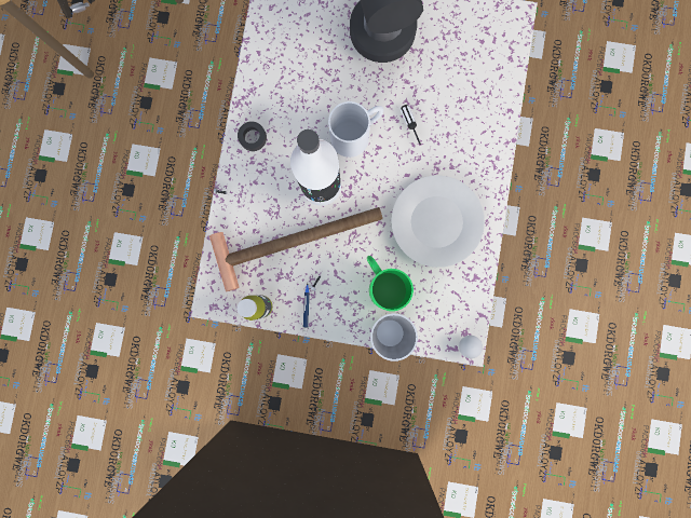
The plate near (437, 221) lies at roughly one hundred one centimetres from the camera.
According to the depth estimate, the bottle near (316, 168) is eighty centimetres from the camera.
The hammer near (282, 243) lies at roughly ninety-nine centimetres from the camera.
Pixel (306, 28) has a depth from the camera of one hundred four centimetres.
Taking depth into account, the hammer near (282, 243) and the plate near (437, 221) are thirty centimetres apart.
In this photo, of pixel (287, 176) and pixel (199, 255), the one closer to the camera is pixel (287, 176).
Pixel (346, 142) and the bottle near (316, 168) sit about sixteen centimetres from each other.
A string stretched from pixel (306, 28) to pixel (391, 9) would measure twenty-four centimetres.
